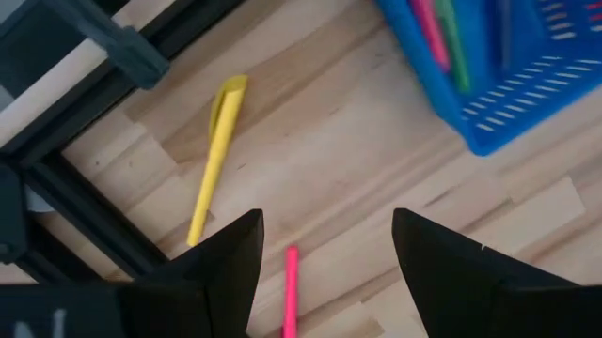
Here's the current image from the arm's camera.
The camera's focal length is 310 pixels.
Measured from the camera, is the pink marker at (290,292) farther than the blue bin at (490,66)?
Yes.
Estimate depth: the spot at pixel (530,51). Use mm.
Around 214 mm.
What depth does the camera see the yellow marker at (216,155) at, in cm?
Around 21.8 cm.
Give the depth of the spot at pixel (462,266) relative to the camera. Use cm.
Around 6.8 cm.
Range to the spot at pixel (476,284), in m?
Around 0.064 m.
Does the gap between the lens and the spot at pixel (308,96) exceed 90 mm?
Yes.
